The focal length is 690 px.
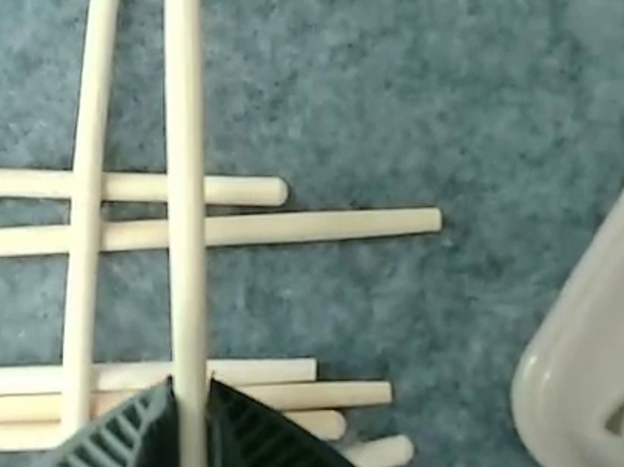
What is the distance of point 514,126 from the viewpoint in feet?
0.479

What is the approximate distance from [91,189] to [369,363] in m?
0.066

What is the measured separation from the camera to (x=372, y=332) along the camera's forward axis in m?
0.142

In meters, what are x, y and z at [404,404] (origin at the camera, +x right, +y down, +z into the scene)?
(0.019, 0.035, 0.141)

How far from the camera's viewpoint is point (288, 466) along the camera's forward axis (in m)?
0.095

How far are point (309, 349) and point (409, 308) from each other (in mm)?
22

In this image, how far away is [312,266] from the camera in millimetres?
142

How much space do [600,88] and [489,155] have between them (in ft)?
0.084

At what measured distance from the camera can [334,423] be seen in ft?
0.451

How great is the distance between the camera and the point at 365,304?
14.2 cm

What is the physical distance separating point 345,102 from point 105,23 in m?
0.051

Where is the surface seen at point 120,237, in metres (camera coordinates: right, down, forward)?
(-0.039, 0.001, 0.138)

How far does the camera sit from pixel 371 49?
146 millimetres

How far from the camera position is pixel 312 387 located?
138mm

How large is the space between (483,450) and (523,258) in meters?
0.039

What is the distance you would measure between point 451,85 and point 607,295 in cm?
5.1

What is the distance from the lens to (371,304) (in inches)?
5.59

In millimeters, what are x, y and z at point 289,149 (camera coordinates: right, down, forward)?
(-5, -17, 143)
